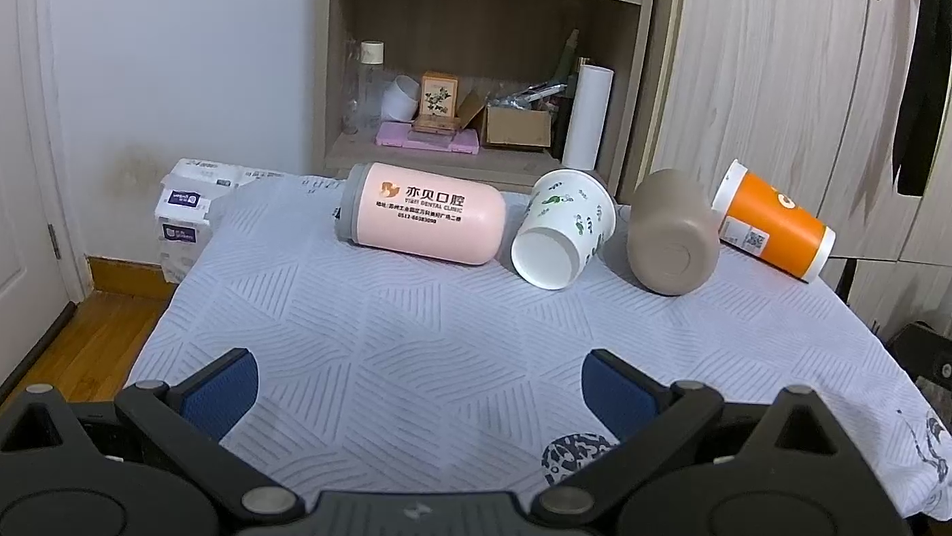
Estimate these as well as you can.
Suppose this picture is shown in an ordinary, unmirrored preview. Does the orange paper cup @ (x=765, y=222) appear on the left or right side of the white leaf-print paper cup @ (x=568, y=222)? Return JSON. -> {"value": "right"}
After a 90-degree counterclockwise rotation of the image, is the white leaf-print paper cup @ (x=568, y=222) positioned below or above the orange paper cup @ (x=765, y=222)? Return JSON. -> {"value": "below"}
